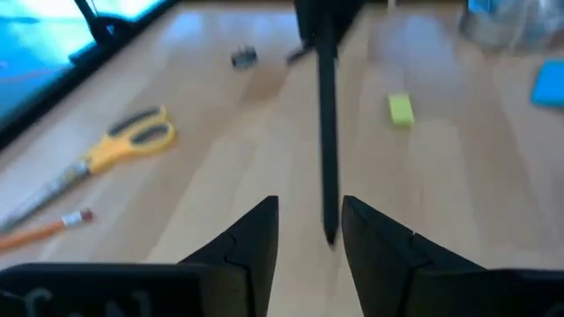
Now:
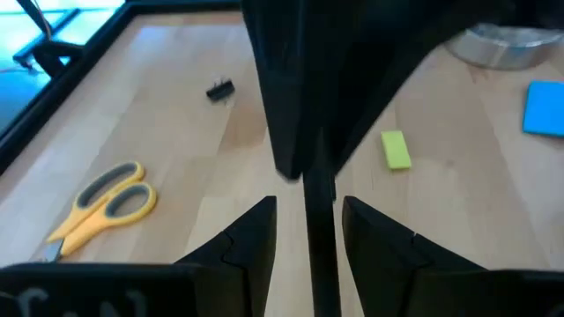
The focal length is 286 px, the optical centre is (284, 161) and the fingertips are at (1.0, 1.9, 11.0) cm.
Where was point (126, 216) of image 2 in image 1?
[147, 146]
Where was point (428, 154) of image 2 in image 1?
[432, 116]
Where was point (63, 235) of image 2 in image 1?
[94, 155]
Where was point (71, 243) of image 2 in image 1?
[99, 162]
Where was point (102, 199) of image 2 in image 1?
[129, 131]
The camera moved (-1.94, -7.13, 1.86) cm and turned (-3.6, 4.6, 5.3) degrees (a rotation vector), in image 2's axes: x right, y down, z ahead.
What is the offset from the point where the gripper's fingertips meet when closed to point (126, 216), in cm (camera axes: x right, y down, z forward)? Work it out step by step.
In image 1: (147, 146)
Lens distortion: small
Corrected for the turn = (147, 146) rotated by (3.6, -4.6, -5.3) degrees = (115, 141)
Shift in y = 141 - 216 = -75 px
Pixels from centre = 141 - 161 = -20 px
Depth = (focal length * move down - pixels from centre * move ahead) / shift = (286 * (-7.13) - (-20) * 1.86) / (-75) = (-2039.18 - (-37.2)) / (-75) = -2001.98 / (-75) = 26.7 cm
Right of the camera ~ -14.9 cm
Down from the camera ~ 5.2 cm
Offset = (right, down, depth) - fingertips = (-14.9, 5.2, 26.7) - (1.0, 1.9, 11.0) = (-15.9, 3.3, 15.7) cm
If I closed now, would that point be between the fingertips? no
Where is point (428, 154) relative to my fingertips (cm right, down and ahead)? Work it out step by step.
In image 1: (432, 116)
Lens distortion: small
Corrected for the turn = (432, 116) rotated by (3.6, -4.6, -5.3) degrees = (400, 87)
Shift in y = 87 - 154 = -67 px
Pixels from centre = 87 - 161 = -74 px
Depth = (focal length * move down - pixels from centre * move ahead) / shift = (286 * (-7.13) - (-74) * 1.86) / (-67) = (-2039.18 - (-137.64)) / (-67) = -1901.54 / (-67) = 28.4 cm
Right of the camera = (x - centre x) * depth / focal length = (428 - 284) * 28.4 / 286 = 14.3 cm
Down from the camera = (y - centre y) * depth / focal length = (154 - 161) * 28.4 / 286 = -0.7 cm
Offset = (right, down, depth) - fingertips = (14.3, -0.7, 28.4) - (1.0, 1.9, 11.0) = (13.3, -2.6, 17.4) cm
If I closed now, would that point be between the fingertips? no
